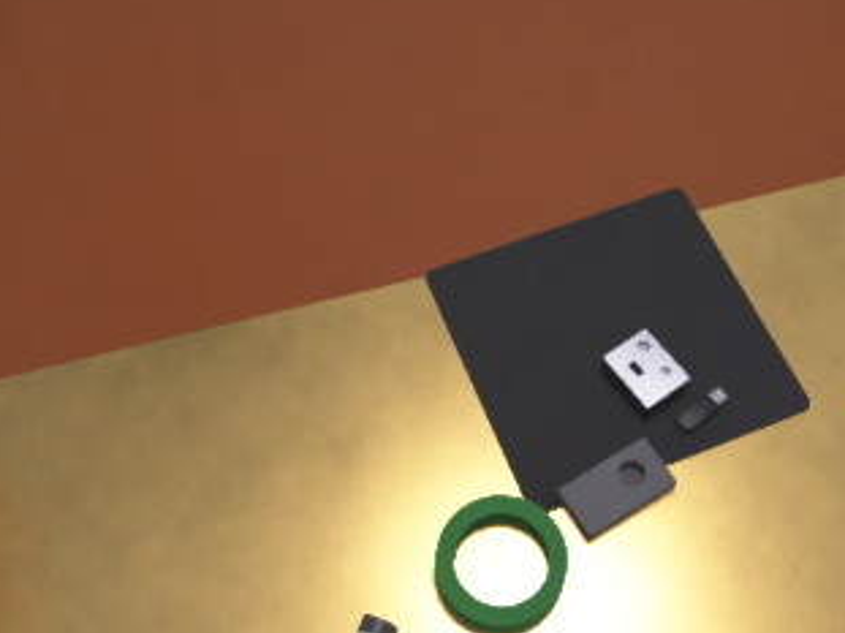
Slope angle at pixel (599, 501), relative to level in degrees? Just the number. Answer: 0
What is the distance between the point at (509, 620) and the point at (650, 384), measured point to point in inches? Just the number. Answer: 9
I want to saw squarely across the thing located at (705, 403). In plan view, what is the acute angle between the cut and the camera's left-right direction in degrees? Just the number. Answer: 56
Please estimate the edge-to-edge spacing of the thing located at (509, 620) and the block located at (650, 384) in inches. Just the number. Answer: 5
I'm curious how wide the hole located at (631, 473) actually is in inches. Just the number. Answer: 1
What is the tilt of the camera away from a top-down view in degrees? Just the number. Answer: 29
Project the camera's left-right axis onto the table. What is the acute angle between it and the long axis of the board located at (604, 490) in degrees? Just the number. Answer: 31
